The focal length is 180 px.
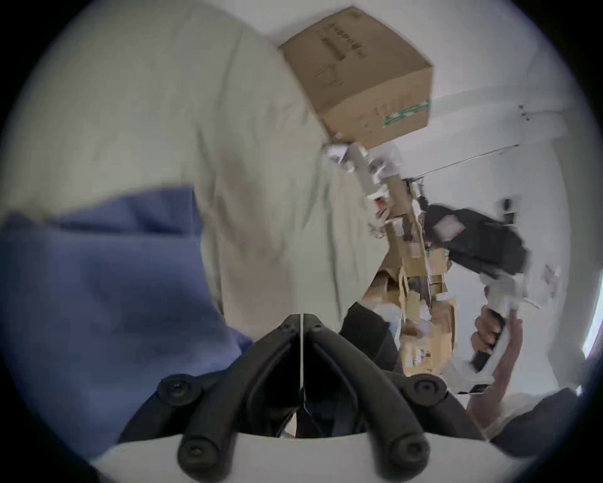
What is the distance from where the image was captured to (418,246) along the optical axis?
1.310 m

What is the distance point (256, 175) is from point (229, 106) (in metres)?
0.122

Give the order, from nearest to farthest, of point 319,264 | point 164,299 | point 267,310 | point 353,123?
point 164,299 < point 267,310 < point 319,264 < point 353,123

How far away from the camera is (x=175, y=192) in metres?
0.119

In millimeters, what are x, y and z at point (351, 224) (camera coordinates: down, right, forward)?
(-47, 135, 469)

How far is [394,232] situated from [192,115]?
45.19 inches

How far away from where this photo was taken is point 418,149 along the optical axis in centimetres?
193.9

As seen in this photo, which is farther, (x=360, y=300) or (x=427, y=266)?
(x=427, y=266)

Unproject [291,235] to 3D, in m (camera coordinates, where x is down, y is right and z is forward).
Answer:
(-0.009, -0.013, 0.243)

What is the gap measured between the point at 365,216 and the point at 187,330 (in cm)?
65.1

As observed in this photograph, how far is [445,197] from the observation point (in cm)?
207.5

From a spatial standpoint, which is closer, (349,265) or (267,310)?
(267,310)

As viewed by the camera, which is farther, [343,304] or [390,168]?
[390,168]

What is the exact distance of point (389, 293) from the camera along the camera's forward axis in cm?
114.1

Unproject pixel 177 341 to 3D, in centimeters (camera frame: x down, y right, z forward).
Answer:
(7.0, -8.7, 9.3)

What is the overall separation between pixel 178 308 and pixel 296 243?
172mm

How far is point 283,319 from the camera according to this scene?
0.627ft

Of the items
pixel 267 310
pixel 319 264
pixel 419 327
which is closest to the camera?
pixel 267 310

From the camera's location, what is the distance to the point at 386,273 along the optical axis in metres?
1.159

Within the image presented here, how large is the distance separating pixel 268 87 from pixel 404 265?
5.257 feet

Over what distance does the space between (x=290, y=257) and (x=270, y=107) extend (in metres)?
0.303

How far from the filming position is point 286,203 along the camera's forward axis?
0.828 feet

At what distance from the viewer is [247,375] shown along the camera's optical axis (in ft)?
0.170
